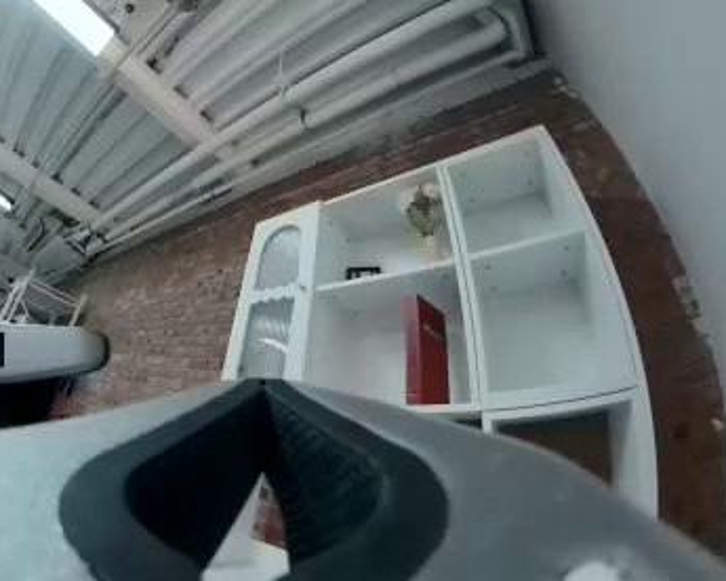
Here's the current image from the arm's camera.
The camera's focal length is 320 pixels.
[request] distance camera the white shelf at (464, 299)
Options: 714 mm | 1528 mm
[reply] 714 mm
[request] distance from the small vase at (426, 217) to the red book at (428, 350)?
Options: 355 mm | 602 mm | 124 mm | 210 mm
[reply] 355 mm
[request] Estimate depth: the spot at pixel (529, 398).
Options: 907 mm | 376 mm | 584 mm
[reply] 584 mm
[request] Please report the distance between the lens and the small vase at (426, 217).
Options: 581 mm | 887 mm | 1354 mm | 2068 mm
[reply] 887 mm
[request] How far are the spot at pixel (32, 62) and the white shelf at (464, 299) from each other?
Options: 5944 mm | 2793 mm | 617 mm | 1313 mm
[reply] 2793 mm
